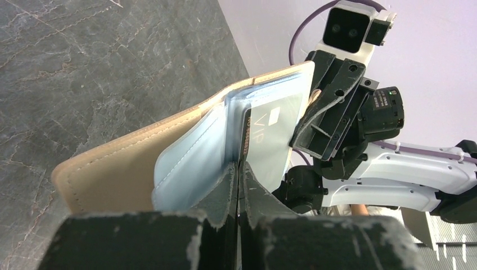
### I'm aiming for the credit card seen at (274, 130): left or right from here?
Right

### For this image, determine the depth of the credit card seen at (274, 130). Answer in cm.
15.8 cm

